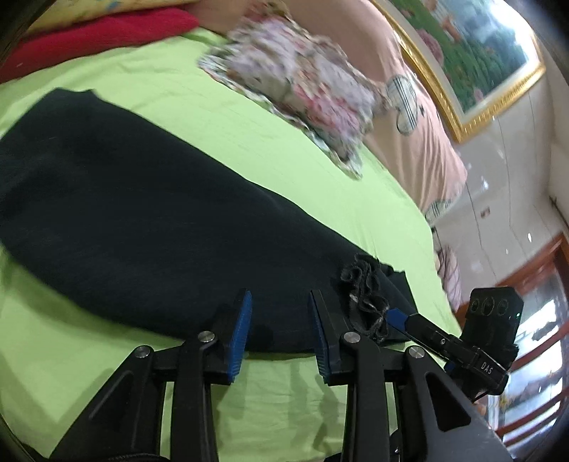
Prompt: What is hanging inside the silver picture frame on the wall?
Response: The frame is gold, not silver, and it holds a picture with green and pink in it.

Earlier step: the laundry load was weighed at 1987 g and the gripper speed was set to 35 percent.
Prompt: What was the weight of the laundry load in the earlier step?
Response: The laundry load weighed 1987 g.

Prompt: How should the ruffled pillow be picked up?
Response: Grip it gently around its middle so the ruffled edge isn't pulled or torn.

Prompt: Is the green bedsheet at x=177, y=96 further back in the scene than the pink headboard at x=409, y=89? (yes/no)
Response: No

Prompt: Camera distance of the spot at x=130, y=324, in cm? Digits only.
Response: 9.9

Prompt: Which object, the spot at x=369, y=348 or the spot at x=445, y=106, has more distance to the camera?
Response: spot at x=445, y=106

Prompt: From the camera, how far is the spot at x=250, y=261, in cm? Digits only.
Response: 16.4

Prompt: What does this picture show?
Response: A piece of black cloth lies on a light green bed, with black gripper parts that have blue tips in the foreground.

